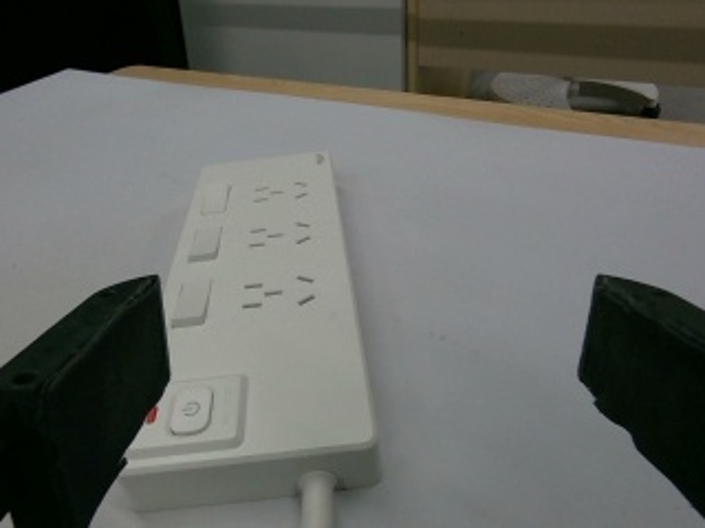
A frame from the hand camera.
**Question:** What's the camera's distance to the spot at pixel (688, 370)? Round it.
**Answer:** 7 cm

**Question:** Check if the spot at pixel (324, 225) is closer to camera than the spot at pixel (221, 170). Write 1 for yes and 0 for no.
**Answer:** 1

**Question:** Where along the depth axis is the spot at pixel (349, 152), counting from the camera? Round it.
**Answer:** 37 cm

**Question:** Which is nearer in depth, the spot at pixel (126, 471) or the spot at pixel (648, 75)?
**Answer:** The spot at pixel (126, 471)

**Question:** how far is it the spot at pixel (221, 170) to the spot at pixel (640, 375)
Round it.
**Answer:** 27 cm

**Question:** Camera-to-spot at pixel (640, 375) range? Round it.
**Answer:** 8 cm

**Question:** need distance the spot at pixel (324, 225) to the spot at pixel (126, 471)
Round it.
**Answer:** 14 cm

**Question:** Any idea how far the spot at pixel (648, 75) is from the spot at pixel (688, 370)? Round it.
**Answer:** 144 cm

